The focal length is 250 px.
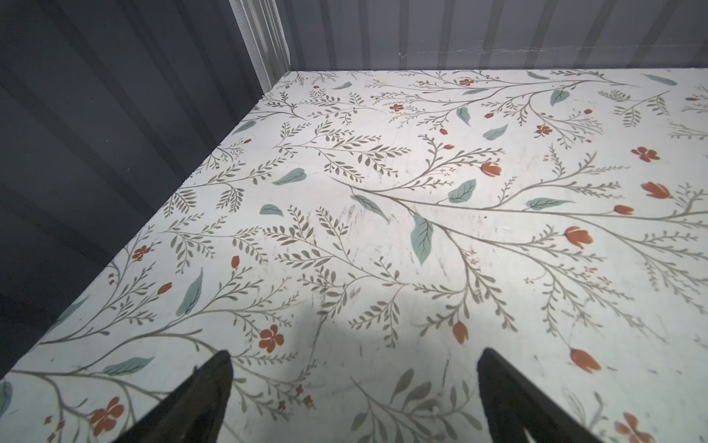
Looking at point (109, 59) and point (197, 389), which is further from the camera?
point (109, 59)

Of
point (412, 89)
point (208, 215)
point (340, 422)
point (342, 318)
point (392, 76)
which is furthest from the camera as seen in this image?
point (392, 76)

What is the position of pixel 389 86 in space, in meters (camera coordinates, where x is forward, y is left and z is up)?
(0.313, -0.044, 0.158)

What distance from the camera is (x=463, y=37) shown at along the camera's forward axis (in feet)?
1.09

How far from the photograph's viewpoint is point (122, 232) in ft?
0.82

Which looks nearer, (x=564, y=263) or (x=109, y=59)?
(x=564, y=263)

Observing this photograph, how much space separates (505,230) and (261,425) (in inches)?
7.06

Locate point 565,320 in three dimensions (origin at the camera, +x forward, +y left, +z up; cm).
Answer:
(13.3, -11.3, -5.0)

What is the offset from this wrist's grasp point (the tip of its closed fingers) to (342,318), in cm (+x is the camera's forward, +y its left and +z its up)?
(5.4, 0.7, -0.4)

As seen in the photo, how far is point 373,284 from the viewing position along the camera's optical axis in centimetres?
15.9

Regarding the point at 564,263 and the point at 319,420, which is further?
the point at 564,263

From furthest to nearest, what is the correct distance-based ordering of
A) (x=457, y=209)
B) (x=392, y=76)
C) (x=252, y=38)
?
(x=252, y=38) > (x=392, y=76) > (x=457, y=209)

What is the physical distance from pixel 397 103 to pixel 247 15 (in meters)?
0.26

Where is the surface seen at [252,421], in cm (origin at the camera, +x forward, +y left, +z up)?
(12.4, 5.1, -9.3)

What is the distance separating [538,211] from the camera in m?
0.18

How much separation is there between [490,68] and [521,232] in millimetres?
287

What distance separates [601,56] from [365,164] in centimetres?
33.8

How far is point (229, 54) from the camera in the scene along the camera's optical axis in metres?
0.35

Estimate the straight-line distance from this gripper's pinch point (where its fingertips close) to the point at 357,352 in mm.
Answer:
45

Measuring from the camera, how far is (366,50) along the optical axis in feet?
1.24

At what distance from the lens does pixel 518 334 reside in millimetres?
132

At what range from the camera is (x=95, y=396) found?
13.9cm

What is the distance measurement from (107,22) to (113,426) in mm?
294

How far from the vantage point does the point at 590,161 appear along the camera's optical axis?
0.20 meters

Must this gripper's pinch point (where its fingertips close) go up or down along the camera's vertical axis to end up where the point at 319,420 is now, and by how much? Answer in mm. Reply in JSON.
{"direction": "down", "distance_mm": 39}

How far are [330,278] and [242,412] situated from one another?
7.9 centimetres

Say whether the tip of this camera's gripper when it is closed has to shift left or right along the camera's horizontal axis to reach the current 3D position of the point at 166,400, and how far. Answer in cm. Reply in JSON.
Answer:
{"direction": "left", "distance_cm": 5.1}
